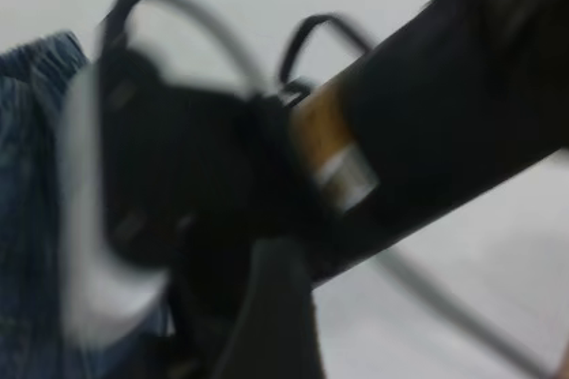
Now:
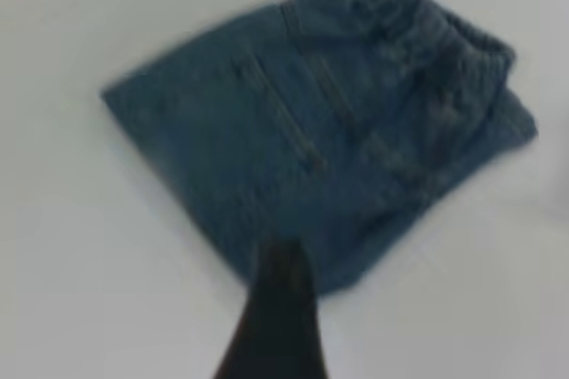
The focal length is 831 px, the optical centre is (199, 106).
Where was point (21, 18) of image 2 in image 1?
out of view
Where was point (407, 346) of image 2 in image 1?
out of view
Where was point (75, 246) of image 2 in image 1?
out of view
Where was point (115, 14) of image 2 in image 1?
out of view
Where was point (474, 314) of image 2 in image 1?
out of view
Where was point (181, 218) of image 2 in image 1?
out of view
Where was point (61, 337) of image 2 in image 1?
out of view
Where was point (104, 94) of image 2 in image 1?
out of view
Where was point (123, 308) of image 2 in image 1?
out of view
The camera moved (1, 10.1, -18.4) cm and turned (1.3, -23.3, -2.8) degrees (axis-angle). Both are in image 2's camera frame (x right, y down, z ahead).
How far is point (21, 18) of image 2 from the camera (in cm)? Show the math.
Same point in image 1: out of view, so can't triangulate
Estimated depth ≈ 73.8 cm
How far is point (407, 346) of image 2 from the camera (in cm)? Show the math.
Same point in image 1: out of view, so can't triangulate
Estimated depth ≈ 57.4 cm
